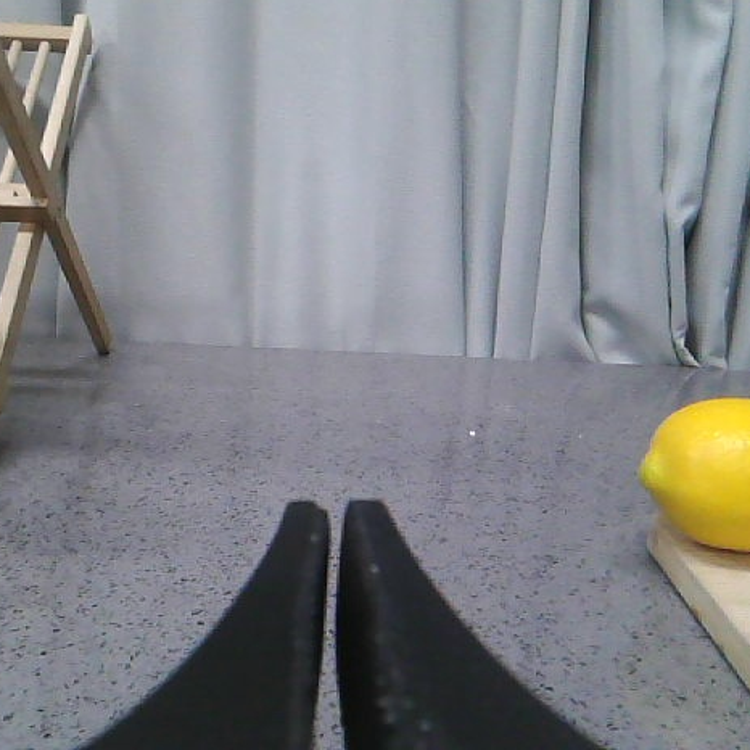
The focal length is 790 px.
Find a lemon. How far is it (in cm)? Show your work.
Position in the image: (749, 475)
Edges: (745, 398), (745, 551)
Size in the image = 551 - 398 = 153 px
Physical size: about 6.5 cm
Distance from the camera = focal length * physical size / size in the image = 790 * 6.5 / 153 = 33.6 cm
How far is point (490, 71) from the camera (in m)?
0.691
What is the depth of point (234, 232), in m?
0.720
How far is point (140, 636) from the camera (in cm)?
30.7
